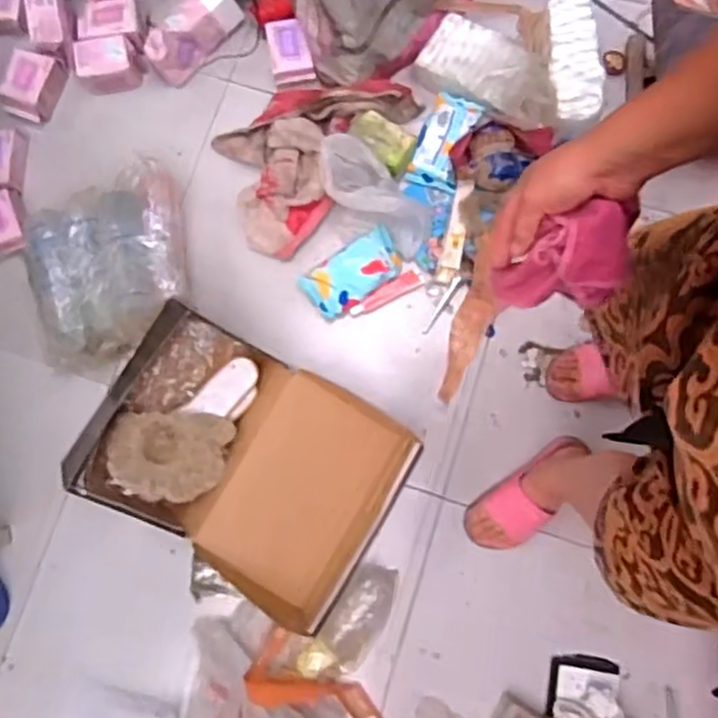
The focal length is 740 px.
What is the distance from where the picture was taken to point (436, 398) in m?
1.25

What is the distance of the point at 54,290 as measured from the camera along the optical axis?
1150 millimetres

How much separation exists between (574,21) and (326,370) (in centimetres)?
73.0

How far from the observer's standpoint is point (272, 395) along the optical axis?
1186 millimetres

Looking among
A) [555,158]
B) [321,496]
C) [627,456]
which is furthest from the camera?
[321,496]

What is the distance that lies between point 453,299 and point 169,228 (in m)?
0.49

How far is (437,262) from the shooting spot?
4.106ft

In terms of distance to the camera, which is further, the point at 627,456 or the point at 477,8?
the point at 477,8

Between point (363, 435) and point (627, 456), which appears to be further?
point (363, 435)

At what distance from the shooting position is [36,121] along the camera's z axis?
4.142ft

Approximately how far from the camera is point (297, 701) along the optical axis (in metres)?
1.15

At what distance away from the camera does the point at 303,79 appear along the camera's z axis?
1.26 m

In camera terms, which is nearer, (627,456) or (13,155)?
(627,456)

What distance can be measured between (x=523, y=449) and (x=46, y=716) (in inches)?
33.23

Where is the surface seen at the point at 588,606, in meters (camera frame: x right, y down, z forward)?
(0.357, 0.379, 1.201)

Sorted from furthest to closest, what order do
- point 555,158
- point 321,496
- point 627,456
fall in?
1. point 321,496
2. point 627,456
3. point 555,158

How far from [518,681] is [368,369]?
1.736ft

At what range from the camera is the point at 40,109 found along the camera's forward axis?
4.059 feet

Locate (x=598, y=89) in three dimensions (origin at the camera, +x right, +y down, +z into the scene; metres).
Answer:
(0.400, -0.451, 1.187)

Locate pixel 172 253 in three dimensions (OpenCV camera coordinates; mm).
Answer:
(-301, -172, 1169)

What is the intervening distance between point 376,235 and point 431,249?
10.3 cm

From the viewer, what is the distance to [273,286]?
1.28 metres

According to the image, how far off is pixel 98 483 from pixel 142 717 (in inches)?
14.50
